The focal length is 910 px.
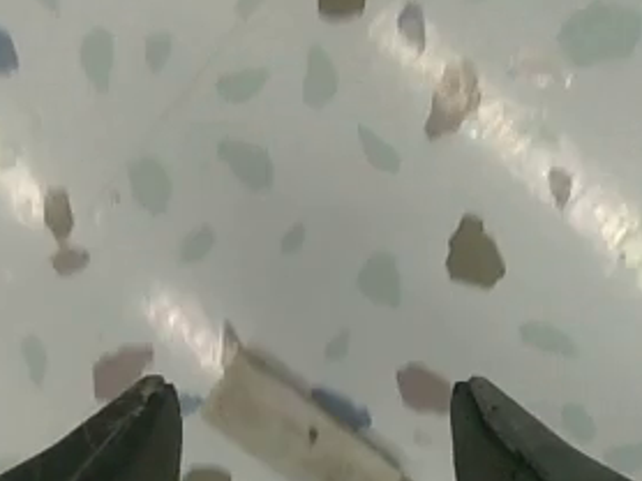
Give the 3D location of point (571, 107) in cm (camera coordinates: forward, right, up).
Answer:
(23.6, 6.5, 3.4)

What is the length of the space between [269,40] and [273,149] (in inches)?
1.11

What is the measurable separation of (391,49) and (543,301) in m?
0.077

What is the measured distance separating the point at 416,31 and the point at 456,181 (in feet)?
0.131

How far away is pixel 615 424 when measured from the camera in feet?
0.796

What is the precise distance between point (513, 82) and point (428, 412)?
0.297 feet

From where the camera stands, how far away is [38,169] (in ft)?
0.810

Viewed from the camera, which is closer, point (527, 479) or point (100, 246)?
point (527, 479)

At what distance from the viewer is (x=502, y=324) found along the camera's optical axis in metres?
0.242

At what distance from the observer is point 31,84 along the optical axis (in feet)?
0.803

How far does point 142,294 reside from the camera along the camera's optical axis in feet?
0.813

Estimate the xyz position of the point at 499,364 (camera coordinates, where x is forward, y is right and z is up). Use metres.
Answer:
(0.243, 0.048, -0.033)

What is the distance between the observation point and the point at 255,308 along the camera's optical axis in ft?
0.808

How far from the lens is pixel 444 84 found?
0.238 metres

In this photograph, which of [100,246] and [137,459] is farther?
[100,246]

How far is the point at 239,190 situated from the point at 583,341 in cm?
10.0

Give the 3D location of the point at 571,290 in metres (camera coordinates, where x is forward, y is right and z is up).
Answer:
(0.240, 0.066, -0.013)

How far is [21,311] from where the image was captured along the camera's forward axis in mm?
250

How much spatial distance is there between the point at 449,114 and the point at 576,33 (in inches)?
1.50

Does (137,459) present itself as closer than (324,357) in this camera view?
Yes

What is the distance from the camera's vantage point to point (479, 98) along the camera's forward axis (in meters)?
0.238
